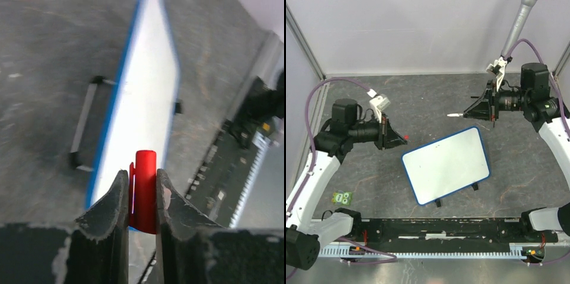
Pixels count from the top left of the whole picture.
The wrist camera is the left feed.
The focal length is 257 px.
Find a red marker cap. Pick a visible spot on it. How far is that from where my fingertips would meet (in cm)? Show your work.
Where the fingertips would meet: pixel (143, 174), depth ~ 14.9 cm
Red marker cap: pixel (145, 189), depth ~ 11.1 cm
Ahead = object depth - fingertip depth = 11.1 - 14.9 = -3.8 cm
Right of the fingertips ~ 0.1 cm
Down from the fingertips ~ 0.2 cm
Total distance = sqrt(ahead**2 + right**2 + down**2) = sqrt((-3.8)**2 + 0.1**2 + 0.2**2) = 3.8 cm
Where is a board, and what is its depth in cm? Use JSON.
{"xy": [143, 100], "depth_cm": 31.2}
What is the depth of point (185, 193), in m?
0.465
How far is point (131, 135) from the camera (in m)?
0.284
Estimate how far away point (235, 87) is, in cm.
59.9
